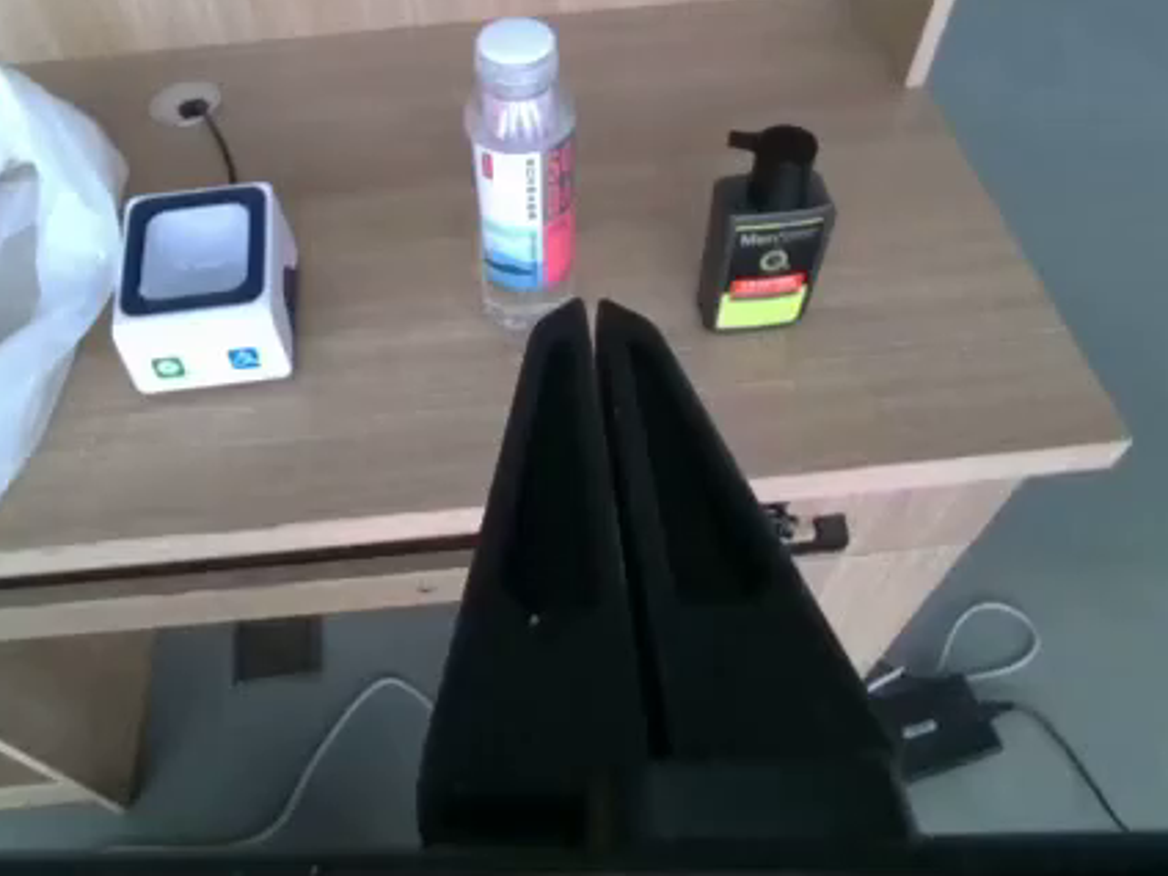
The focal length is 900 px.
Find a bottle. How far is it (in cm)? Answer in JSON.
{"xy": [519, 108], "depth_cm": 45.5}
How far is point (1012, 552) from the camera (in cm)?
134.0
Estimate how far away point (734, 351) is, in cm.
56.8
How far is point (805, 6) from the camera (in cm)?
79.2
